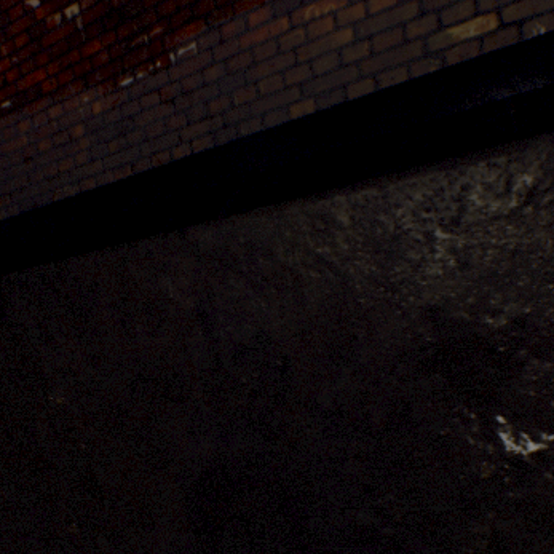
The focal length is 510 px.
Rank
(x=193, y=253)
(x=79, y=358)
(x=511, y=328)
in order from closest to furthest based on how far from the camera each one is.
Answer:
1. (x=511, y=328)
2. (x=193, y=253)
3. (x=79, y=358)

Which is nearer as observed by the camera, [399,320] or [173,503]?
[399,320]

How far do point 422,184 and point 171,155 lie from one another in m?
2.91

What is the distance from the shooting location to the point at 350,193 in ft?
2.33

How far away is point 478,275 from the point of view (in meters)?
0.67

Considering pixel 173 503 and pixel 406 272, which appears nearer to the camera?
pixel 406 272

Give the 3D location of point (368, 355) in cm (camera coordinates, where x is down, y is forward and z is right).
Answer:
(11, 71, 12)

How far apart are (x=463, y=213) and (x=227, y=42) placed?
9.50ft

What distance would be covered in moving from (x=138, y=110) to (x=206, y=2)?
0.73 meters

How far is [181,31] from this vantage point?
3.31 meters

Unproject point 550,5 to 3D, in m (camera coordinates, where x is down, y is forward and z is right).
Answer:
(-1.15, 2.72, 1.16)

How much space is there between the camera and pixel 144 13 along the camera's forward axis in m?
3.38

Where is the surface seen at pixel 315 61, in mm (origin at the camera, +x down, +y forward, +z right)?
(-1130, 3063, 172)

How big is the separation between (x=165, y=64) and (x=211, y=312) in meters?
2.97

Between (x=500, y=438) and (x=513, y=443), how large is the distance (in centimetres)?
1

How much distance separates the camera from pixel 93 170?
359 cm

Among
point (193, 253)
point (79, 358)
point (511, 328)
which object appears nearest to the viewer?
point (511, 328)

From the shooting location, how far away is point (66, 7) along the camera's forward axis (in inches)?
141

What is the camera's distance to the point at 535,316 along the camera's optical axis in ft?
2.13

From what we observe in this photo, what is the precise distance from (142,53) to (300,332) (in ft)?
10.4

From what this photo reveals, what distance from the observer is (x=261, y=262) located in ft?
2.47

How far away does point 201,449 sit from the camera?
2.65ft
